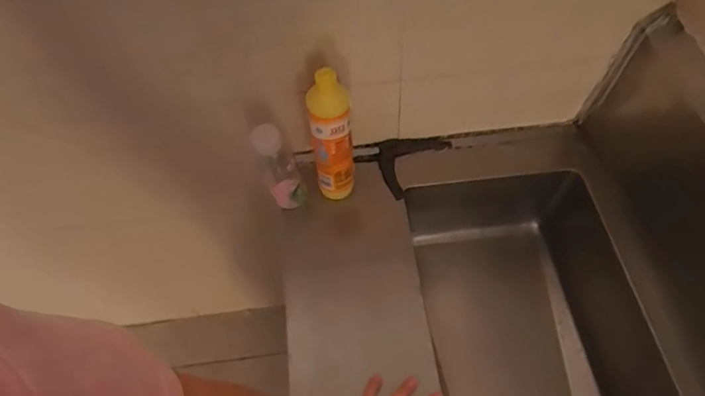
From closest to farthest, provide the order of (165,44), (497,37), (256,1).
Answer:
(256,1) < (165,44) < (497,37)

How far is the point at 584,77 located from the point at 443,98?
0.710 feet

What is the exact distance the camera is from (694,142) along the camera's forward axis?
0.682 metres

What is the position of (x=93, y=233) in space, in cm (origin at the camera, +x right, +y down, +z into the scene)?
(-55.7, 7.6, 101.0)

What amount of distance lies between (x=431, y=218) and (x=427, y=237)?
6.3 cm

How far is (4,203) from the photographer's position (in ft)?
3.007

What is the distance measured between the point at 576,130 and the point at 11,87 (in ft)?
2.935

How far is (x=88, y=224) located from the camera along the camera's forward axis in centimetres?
98.6

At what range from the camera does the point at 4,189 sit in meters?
0.889

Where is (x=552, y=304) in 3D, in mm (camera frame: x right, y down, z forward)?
(352, 187, 825)

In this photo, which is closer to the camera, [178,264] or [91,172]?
[91,172]

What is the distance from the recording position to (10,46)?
0.635m

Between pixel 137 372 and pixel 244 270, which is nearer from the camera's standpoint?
pixel 137 372

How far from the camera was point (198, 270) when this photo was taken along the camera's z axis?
46.42 inches

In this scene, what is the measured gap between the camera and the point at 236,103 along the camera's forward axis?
0.697 metres

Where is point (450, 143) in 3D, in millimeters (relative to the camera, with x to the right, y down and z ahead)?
(163, -91, 780)

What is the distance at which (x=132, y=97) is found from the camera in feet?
2.322

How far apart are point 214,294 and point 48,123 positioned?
63.8 centimetres

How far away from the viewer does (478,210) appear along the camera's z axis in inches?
33.50

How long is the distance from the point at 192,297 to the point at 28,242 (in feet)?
1.342

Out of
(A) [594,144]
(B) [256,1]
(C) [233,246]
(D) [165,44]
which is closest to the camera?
(B) [256,1]

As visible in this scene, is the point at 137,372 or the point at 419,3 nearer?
the point at 137,372

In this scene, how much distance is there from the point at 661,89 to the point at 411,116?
13.77 inches
